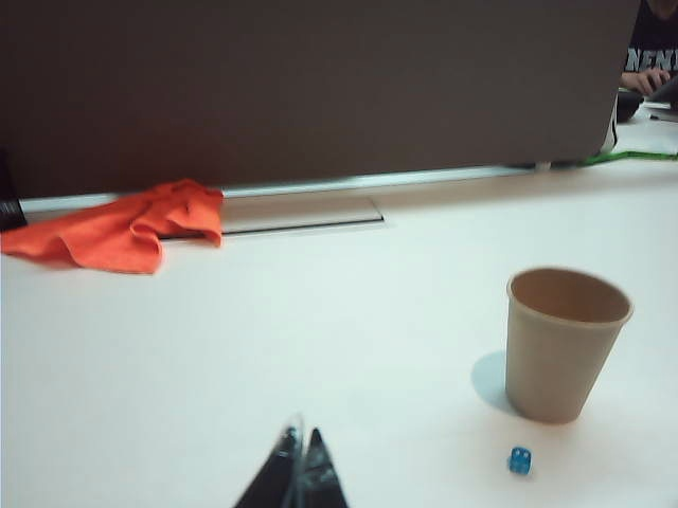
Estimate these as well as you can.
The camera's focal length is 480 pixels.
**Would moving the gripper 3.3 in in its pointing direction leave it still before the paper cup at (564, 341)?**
yes

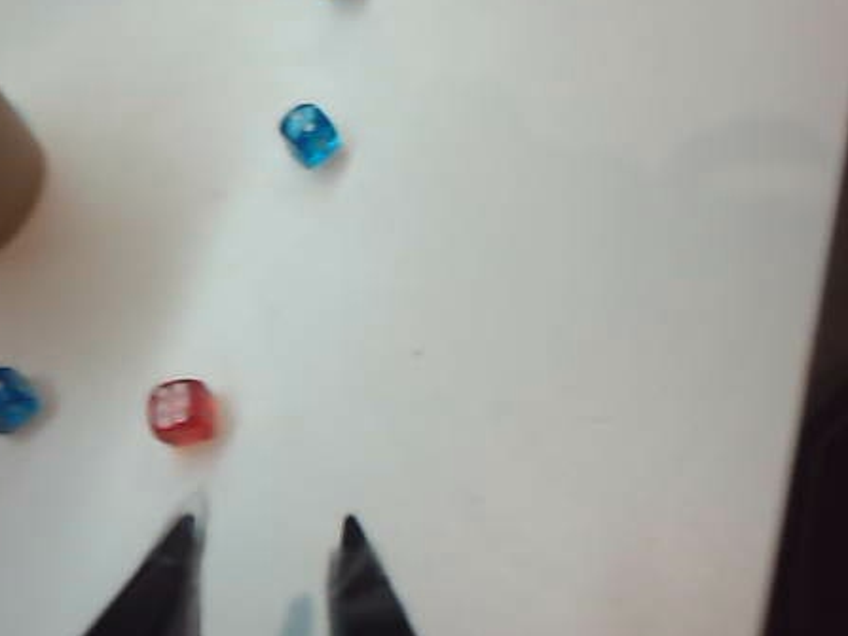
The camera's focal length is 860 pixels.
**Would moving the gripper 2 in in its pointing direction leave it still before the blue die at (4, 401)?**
yes

